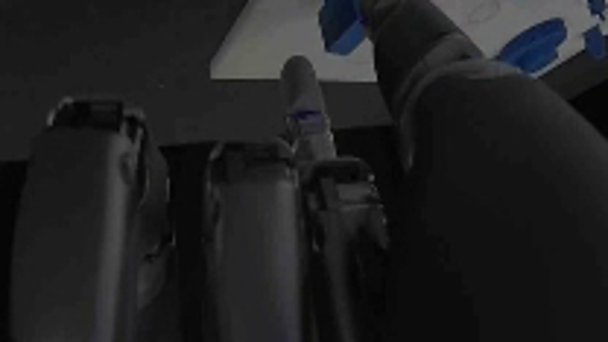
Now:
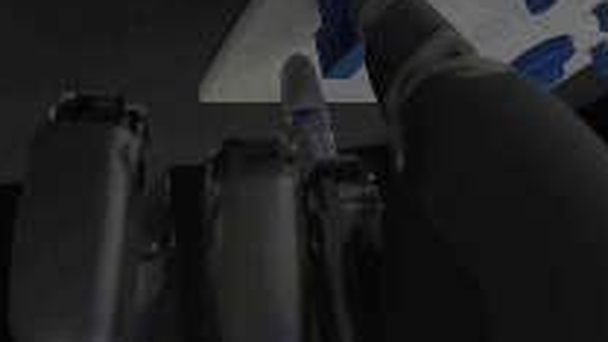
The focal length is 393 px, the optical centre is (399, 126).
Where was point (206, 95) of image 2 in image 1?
[216, 71]
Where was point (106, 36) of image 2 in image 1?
[124, 17]
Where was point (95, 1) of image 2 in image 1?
out of view
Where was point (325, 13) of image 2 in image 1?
out of view
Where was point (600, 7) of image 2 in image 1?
out of view
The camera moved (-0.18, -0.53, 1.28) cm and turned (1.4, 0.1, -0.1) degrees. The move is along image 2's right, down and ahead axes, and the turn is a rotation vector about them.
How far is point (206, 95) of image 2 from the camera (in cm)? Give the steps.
Same point in image 1: (216, 71)
Lens distortion: too large to triangulate
Estimated depth ≈ 17.2 cm
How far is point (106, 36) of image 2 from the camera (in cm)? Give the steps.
Same point in image 1: (124, 17)
Lens distortion: too large to triangulate
Estimated depth ≈ 12.0 cm
